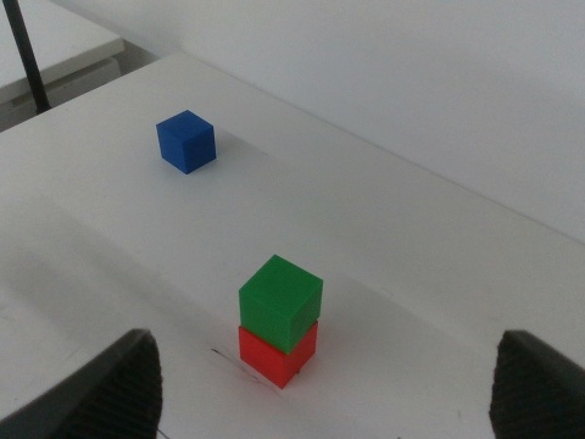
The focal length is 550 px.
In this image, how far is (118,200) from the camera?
2.128 ft

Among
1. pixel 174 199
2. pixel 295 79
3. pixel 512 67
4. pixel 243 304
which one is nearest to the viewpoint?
pixel 243 304

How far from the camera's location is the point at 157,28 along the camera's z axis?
0.919 m

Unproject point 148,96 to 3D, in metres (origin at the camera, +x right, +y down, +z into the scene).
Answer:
(-0.210, -0.178, 0.806)

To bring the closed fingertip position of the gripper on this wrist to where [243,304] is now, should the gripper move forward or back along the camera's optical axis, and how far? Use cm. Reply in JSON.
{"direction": "forward", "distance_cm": 32.5}

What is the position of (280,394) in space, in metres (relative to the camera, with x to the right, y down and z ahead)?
(-0.010, 0.154, 0.488)

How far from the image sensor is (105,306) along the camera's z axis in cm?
54.6

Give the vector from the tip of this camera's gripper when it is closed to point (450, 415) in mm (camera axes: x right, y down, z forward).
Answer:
(129, 139, 362)

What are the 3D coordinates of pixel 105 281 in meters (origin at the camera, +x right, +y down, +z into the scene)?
(-0.190, 0.063, 0.567)

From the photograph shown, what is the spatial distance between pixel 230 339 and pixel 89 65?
61.7cm

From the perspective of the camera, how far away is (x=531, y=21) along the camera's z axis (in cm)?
53.6

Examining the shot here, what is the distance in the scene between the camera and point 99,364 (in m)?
0.096

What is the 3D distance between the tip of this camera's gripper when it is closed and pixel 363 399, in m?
0.394

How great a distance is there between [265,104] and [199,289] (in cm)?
34.4

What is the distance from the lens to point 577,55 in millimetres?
526

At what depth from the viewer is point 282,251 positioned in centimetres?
59.3

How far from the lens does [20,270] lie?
57.7 cm

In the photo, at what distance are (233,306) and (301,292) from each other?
0.434ft

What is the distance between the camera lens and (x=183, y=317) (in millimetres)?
539

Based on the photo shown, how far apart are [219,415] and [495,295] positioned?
30.2cm

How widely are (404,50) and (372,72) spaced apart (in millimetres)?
56

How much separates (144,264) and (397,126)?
1.170ft

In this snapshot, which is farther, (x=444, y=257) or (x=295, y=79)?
(x=295, y=79)

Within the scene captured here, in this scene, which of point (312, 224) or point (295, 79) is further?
point (295, 79)

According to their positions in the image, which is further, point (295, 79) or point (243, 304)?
point (295, 79)

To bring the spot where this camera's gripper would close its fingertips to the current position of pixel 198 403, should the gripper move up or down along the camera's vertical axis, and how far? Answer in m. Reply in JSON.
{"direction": "down", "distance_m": 0.127}

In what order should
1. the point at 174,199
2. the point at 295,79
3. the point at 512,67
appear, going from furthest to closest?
the point at 295,79, the point at 174,199, the point at 512,67
